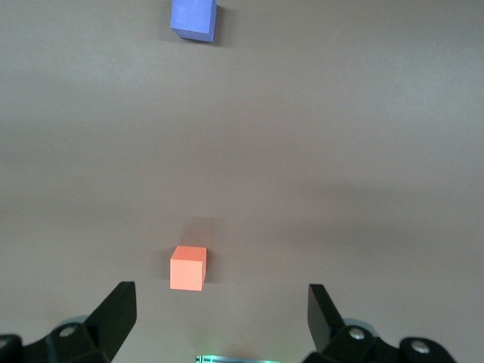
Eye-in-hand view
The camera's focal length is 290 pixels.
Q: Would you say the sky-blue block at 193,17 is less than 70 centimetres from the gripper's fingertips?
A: yes
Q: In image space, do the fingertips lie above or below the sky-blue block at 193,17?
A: below
